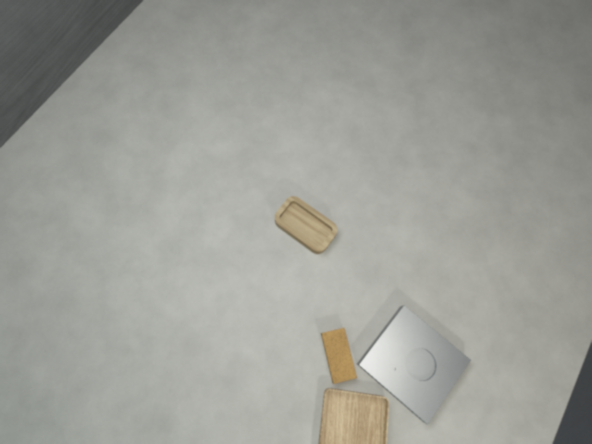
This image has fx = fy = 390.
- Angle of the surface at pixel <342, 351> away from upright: 90°
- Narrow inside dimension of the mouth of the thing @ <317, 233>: 4 centimeters
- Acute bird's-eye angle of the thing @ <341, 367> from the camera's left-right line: 77°
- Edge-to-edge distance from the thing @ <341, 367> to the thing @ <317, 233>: 13 centimeters
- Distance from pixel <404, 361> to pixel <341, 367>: 10 centimeters
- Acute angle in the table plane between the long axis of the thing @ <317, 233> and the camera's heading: 57°
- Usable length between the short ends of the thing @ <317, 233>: 9 centimeters
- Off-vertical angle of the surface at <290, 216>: 90°
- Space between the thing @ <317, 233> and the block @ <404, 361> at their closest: 16 centimeters
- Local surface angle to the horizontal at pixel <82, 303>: 0°
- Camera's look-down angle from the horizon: 73°
